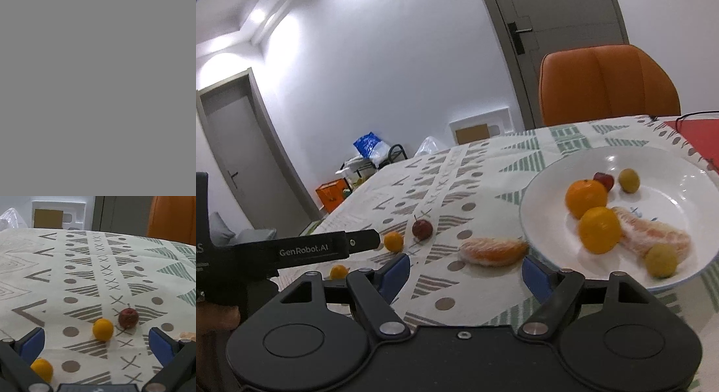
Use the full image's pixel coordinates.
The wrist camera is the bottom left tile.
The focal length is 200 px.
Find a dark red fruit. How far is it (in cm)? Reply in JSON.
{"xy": [128, 318], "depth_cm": 23.9}
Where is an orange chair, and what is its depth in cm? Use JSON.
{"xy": [193, 217], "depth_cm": 76.2}
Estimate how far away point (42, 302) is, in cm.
25.5
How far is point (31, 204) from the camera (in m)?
1.570
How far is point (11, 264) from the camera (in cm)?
33.5
